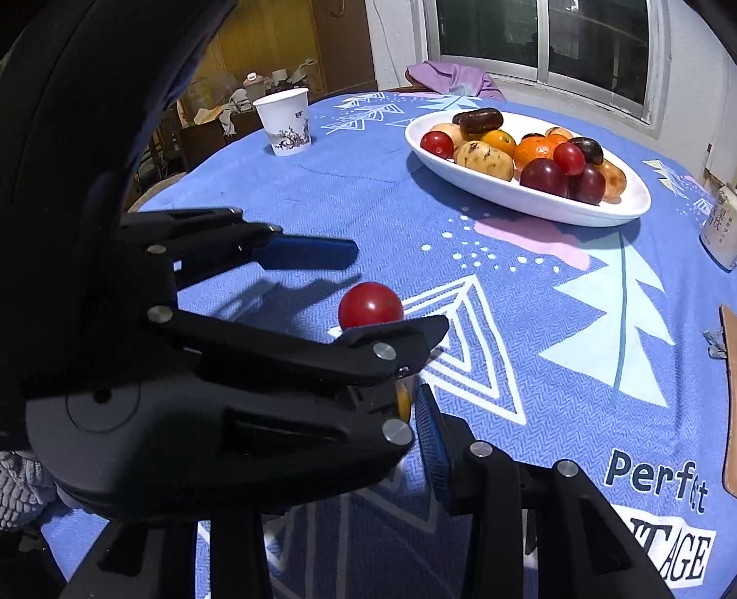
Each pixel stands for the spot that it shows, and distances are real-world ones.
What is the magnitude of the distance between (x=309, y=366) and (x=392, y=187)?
21.6 centimetres

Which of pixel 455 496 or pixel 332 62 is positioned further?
pixel 332 62

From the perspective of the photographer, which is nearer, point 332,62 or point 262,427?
point 262,427

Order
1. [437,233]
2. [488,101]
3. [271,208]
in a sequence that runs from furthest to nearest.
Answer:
[488,101], [271,208], [437,233]

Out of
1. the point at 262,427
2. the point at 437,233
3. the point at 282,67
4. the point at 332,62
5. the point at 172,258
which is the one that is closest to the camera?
the point at 262,427

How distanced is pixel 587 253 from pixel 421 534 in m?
0.208

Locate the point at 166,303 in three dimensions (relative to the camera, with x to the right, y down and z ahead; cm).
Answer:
(-5.4, 0.0, 6.7)

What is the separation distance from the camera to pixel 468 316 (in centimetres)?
15.4

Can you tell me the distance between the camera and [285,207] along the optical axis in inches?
10.00

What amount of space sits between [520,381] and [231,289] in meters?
0.183

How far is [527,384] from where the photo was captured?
12.3 cm

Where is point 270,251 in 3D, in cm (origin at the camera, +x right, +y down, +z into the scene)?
(-4.5, -2.2, 13.2)

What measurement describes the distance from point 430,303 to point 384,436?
10.9 cm

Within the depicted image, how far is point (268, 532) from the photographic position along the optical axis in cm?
8.9

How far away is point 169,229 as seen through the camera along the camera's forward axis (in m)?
0.102

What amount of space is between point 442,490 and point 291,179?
305mm

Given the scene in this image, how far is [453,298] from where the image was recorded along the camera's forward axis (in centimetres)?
16.3

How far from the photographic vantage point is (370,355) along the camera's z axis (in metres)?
0.084

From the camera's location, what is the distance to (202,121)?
1231mm

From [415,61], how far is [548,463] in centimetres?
157.6

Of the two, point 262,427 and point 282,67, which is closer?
point 262,427

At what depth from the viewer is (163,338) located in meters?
0.061

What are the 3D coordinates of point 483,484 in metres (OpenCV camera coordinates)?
(0.029, 0.047, 0.061)
